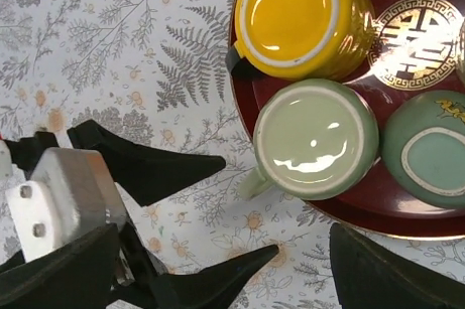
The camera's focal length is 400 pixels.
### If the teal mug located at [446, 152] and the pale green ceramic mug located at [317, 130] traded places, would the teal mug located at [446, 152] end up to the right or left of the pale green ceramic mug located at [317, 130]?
left

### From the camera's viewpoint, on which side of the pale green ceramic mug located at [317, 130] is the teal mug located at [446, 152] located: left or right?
right

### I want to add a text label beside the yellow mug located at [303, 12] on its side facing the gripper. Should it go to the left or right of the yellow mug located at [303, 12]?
left

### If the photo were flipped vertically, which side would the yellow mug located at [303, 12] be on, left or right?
right

